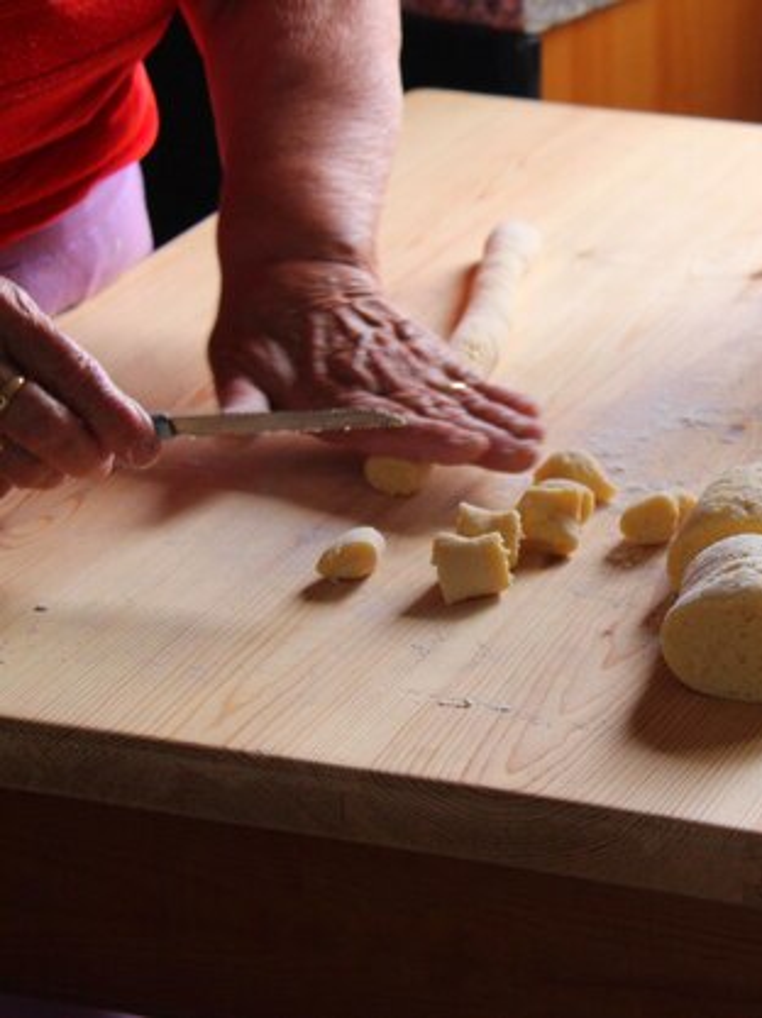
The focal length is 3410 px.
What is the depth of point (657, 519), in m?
1.663
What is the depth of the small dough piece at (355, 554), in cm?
162.6
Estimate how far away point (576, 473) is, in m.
1.715
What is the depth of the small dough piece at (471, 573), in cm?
160.6
